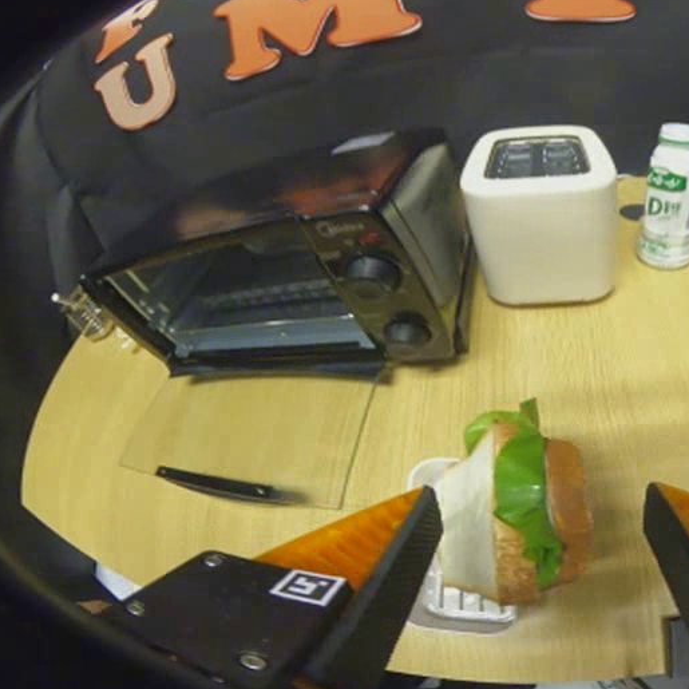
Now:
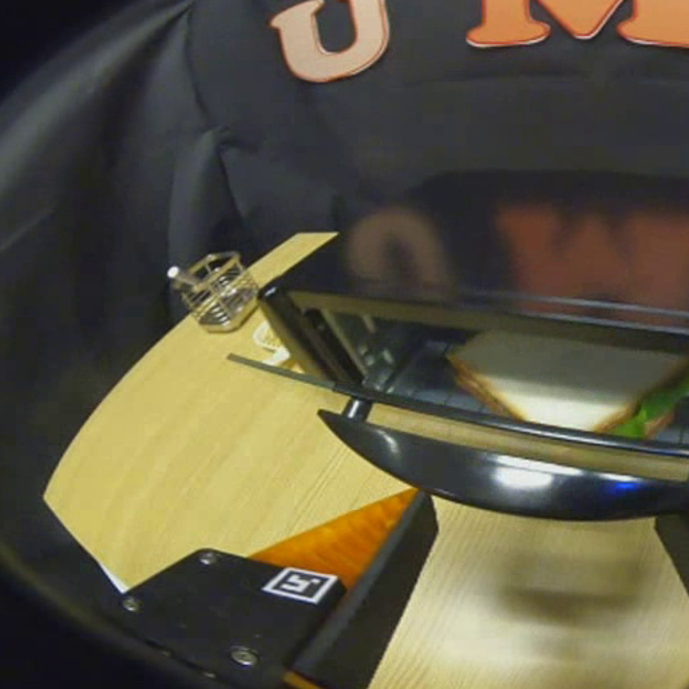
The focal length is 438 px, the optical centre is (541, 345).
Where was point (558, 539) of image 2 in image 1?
[269, 407]
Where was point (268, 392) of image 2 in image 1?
[124, 369]
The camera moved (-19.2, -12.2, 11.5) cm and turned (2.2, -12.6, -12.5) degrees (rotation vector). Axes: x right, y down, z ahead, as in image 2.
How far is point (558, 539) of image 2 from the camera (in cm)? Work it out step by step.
Same point in image 1: (269, 407)
Lens distortion: too large to triangulate
Depth ≈ 27.8 cm
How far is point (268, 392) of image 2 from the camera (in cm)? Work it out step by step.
Same point in image 1: (124, 369)
Lens distortion: too large to triangulate
Depth ≈ 41.8 cm
